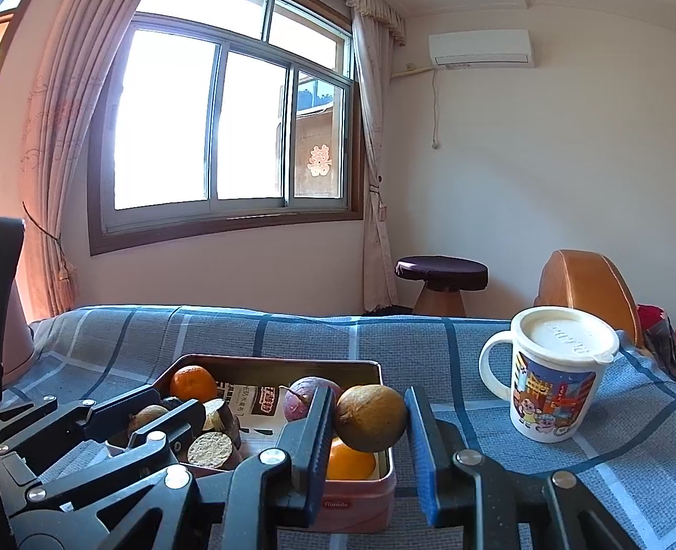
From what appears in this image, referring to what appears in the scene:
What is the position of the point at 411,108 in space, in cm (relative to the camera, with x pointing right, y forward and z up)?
(55.9, 230.9, 136.6)

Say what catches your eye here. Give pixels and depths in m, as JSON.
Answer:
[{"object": "lidded cartoon mug", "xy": [554, 377], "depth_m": 0.187}]

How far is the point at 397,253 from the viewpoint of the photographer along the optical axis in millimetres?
2589

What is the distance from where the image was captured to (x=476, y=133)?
6.771 ft

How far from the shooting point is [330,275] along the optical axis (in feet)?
7.10

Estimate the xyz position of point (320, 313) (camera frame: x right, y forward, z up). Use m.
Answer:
(-0.118, 2.109, -0.252)

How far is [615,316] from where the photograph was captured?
745 mm

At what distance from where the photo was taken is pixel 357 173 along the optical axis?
2284mm

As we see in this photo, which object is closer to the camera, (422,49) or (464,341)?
(464,341)

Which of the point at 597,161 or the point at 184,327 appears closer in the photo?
the point at 184,327

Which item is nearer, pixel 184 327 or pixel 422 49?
pixel 184 327

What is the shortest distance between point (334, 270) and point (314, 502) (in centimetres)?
213.1

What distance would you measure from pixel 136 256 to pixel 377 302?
180.1 centimetres

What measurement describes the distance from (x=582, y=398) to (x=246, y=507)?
25.0 cm

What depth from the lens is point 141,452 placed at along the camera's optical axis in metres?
0.09

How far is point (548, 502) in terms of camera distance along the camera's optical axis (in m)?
0.05

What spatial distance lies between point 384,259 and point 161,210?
64.49 inches

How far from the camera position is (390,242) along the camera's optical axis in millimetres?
2608
